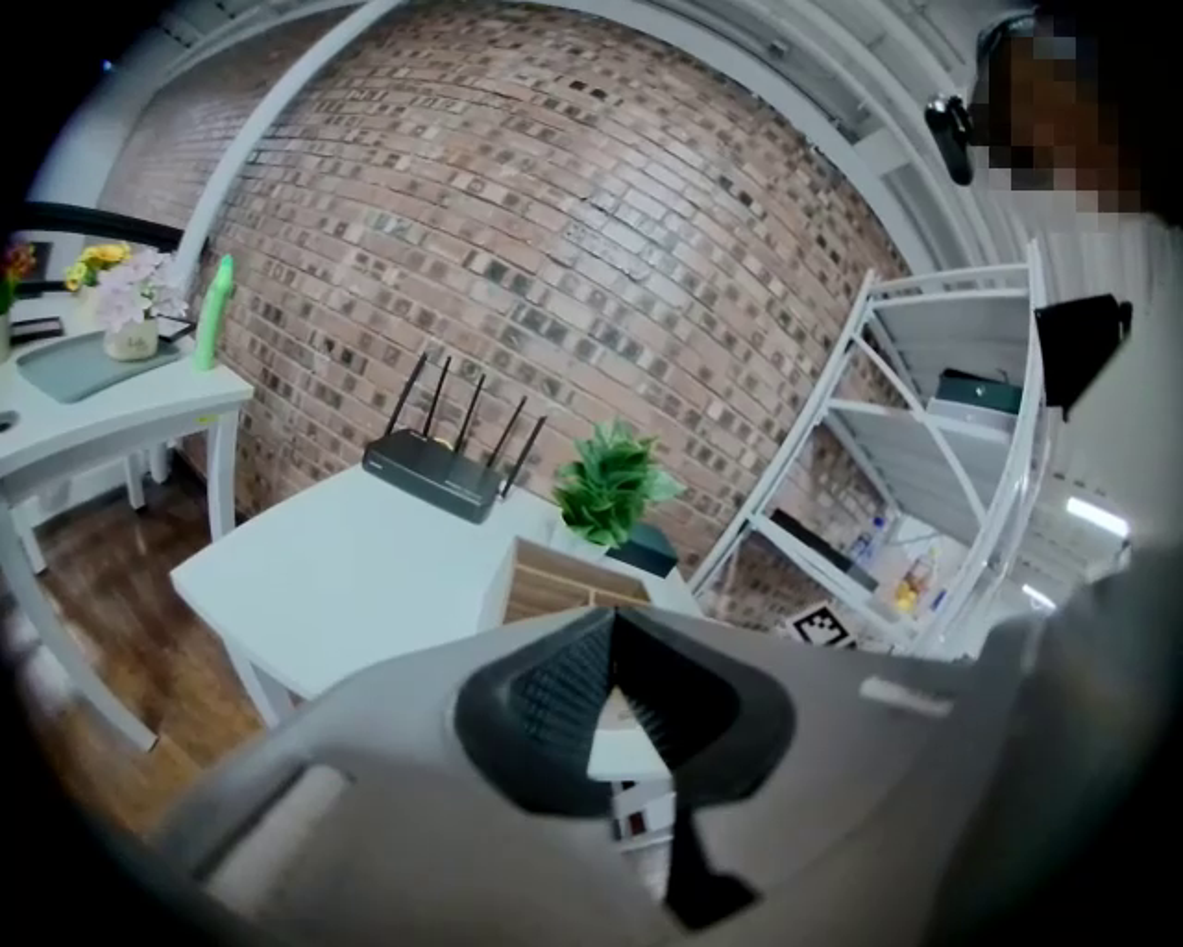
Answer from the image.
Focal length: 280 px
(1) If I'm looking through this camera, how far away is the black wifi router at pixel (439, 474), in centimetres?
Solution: 46.0 cm
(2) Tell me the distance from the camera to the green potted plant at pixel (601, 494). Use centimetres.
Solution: 43.1 cm
